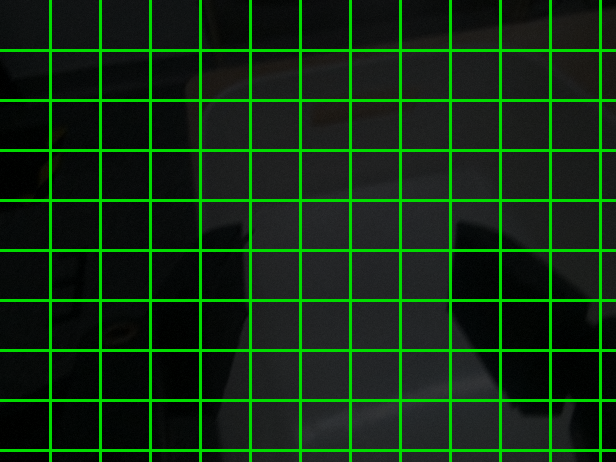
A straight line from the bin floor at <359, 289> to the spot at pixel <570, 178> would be 13.7 cm long.
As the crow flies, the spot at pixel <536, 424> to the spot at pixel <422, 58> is 21.2 cm.
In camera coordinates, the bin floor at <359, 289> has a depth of 26.2 cm.
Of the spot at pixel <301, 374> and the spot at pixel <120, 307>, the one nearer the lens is the spot at pixel <301, 374>.
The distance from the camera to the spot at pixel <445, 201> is 30.3 cm.
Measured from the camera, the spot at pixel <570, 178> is 23.7 cm away.
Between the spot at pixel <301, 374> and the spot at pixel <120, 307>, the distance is 82.8 cm.
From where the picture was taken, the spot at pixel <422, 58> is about 25.2 cm away.
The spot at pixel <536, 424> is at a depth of 21.1 cm.
